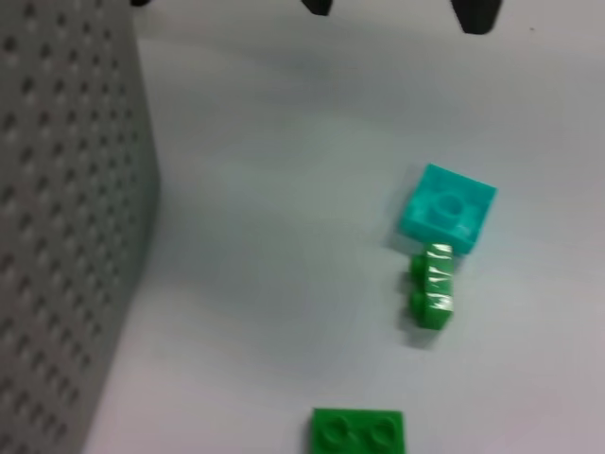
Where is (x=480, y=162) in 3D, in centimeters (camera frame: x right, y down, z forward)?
(8.6, -3.2, 27.0)

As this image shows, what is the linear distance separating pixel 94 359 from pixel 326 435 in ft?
0.256

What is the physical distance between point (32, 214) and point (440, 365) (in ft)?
0.505

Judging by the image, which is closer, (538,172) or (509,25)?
(538,172)

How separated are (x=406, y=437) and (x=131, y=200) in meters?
0.126

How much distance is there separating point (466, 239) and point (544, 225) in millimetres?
45

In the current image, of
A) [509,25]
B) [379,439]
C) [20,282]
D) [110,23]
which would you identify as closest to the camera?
[20,282]

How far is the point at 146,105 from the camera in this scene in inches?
8.02

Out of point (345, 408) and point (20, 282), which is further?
point (345, 408)

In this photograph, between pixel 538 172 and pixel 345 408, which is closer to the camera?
pixel 345 408

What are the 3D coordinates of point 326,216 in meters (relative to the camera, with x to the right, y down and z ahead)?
(0.013, -0.006, 0.249)

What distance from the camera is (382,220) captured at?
0.250 m

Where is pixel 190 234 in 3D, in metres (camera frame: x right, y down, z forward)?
(-0.044, 0.001, 0.241)

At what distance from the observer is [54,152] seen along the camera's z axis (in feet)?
0.436

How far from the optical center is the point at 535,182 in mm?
265

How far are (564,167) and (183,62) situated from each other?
7.53 inches

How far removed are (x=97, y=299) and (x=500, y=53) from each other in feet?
0.799

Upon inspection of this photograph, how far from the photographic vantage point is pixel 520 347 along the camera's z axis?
0.223 meters

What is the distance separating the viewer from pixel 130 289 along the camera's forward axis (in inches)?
8.26

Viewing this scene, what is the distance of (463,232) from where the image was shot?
23.8 centimetres

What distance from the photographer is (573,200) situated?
26.1cm

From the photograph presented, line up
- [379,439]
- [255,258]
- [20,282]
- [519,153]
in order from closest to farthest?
[20,282]
[379,439]
[255,258]
[519,153]

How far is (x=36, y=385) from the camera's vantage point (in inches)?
5.52
